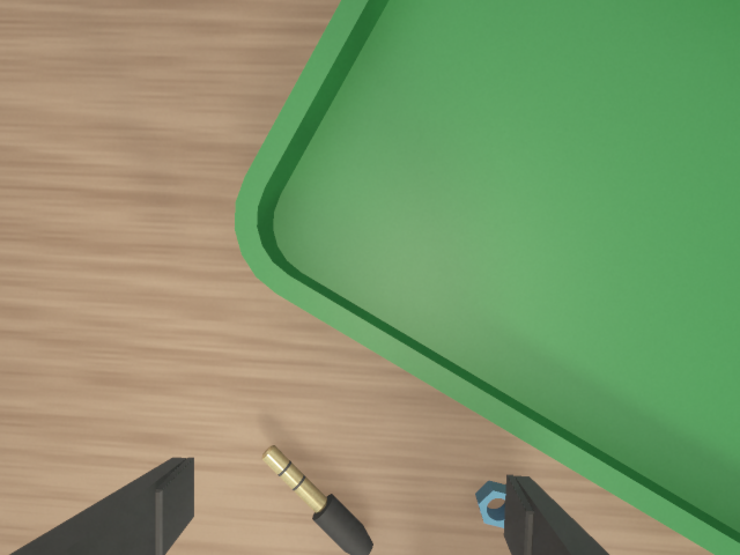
spatial distance the plug located at x=323, y=505 to the tray located at x=531, y=226: 0.127 m
3D dist the nut located at x=485, y=496 to pixel x=394, y=352: 0.068 m
sensor-to-nut located at x=485, y=496 distance: 0.145 m
pixel x=223, y=305–pixel x=304, y=385 distance: 0.044 m
